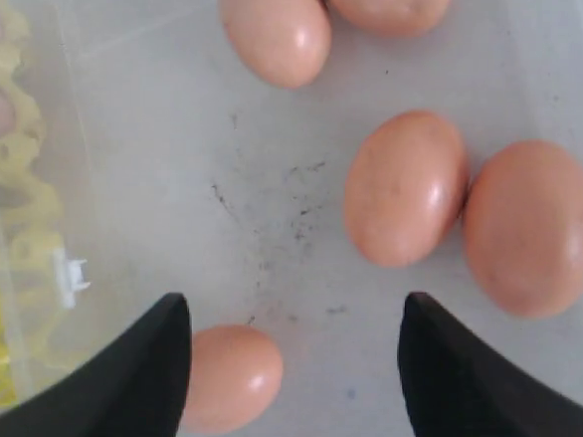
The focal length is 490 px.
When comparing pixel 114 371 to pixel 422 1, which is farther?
pixel 422 1

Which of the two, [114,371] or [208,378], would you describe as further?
[208,378]

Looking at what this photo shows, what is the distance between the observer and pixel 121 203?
276 mm

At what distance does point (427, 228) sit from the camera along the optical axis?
17.3 cm

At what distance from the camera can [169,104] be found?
26.0cm

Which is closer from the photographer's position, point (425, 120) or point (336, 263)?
point (425, 120)

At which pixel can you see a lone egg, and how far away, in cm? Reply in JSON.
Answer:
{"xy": [234, 375], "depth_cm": 19.3}

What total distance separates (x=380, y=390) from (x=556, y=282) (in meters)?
0.097

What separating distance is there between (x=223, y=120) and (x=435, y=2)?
11.6 cm

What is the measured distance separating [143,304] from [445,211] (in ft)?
0.577

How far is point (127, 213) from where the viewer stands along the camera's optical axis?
0.275 meters

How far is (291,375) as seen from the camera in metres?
0.240

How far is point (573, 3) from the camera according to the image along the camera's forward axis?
0.182m

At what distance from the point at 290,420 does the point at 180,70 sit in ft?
0.606

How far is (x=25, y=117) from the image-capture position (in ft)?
0.937

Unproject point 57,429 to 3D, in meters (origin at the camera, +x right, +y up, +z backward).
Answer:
(-0.031, -0.028, -0.066)

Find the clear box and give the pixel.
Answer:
(178, 178)

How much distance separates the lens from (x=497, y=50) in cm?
19.4

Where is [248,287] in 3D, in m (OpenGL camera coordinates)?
(-0.022, -0.034, -0.247)
